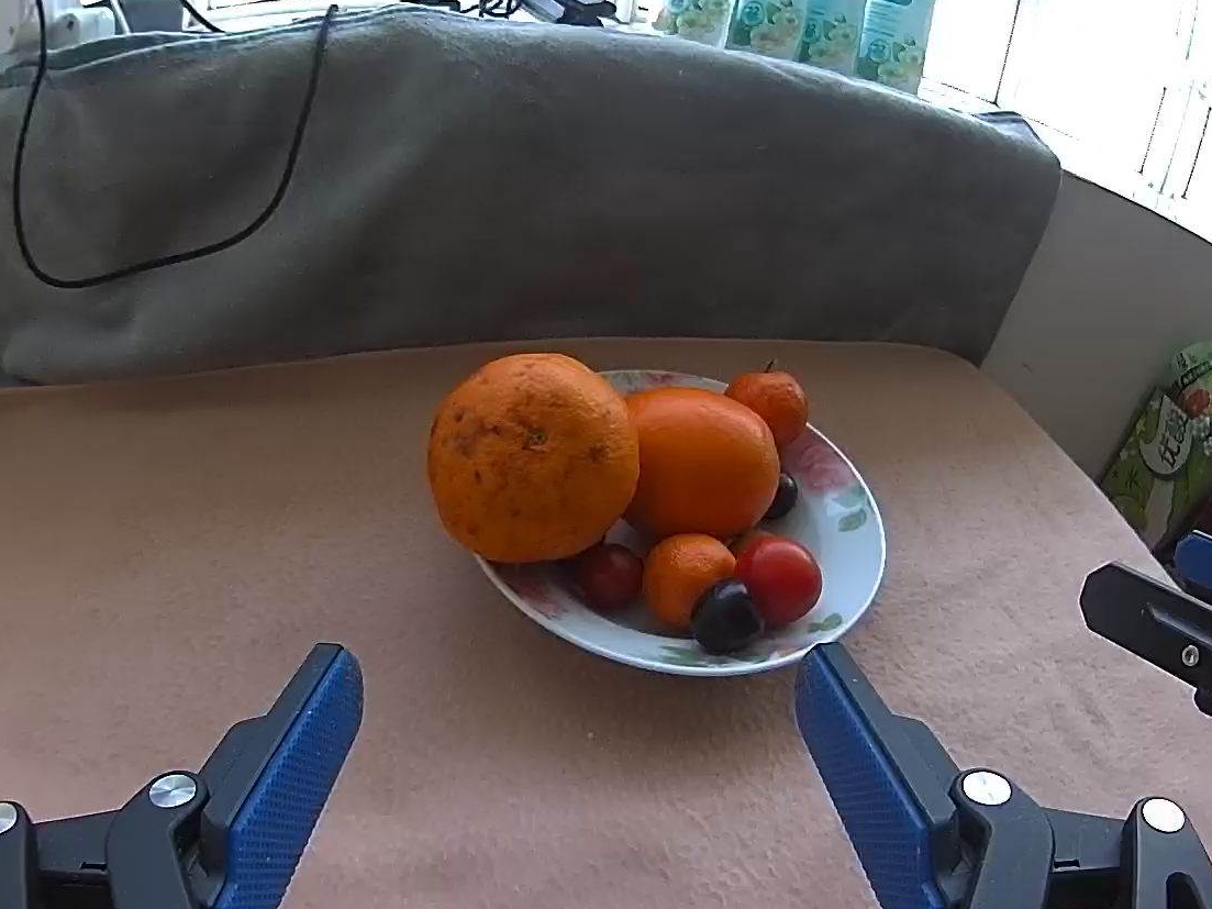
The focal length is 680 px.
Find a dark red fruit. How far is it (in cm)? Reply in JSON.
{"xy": [609, 571], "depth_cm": 25.0}
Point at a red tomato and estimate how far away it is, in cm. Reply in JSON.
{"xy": [778, 580], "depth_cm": 22.5}
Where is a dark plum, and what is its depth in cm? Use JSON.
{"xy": [726, 613], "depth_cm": 21.5}
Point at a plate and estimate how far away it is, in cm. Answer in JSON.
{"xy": [854, 547], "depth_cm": 26.5}
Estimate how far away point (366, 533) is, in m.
0.275
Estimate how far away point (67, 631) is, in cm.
21.0
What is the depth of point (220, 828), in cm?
6.4
